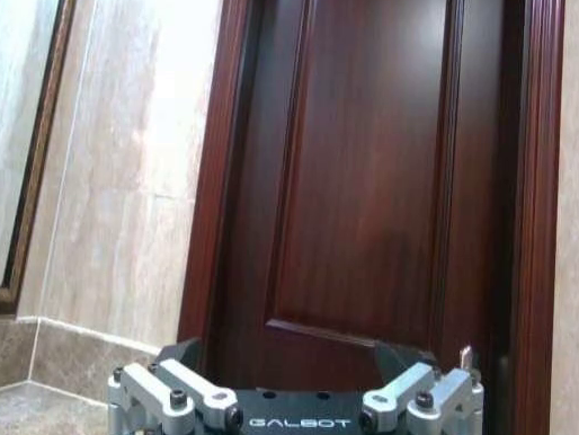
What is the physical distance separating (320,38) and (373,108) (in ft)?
0.697

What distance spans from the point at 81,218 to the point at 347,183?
0.710m

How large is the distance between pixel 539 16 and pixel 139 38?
3.250ft

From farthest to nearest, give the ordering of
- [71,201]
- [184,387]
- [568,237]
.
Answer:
[71,201] → [568,237] → [184,387]

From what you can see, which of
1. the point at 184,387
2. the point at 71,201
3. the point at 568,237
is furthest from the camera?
the point at 71,201

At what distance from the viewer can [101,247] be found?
93.1cm

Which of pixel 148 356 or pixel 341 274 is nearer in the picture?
pixel 148 356

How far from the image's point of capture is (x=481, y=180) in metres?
0.954

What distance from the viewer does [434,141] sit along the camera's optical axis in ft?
3.209

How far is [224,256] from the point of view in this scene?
928 millimetres

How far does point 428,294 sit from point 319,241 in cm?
28.8

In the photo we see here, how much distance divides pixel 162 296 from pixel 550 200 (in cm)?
90.4

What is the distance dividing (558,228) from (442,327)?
0.969 feet

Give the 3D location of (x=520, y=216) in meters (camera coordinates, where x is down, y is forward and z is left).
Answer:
(0.000, 0.838, -0.513)

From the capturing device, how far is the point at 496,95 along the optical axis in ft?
3.205

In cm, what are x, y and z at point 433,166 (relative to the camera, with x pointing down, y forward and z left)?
(-9.9, 97.0, -37.1)

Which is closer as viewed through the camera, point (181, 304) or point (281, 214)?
point (181, 304)

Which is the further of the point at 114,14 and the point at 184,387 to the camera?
the point at 114,14

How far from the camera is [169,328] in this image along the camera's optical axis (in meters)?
0.886

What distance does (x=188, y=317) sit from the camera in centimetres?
86.2

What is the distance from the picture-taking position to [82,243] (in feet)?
3.073

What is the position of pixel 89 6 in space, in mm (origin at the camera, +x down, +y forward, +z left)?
(-439, 993, 554)

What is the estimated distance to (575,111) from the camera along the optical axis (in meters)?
0.863
